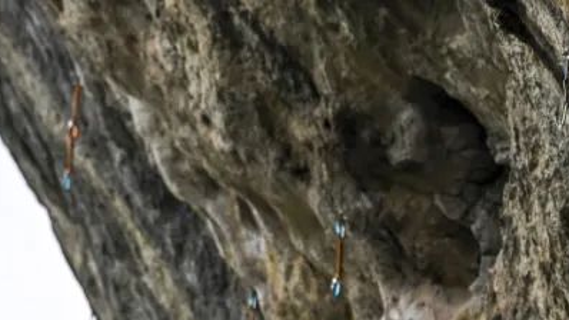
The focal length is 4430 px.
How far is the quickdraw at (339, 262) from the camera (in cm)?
1935.2
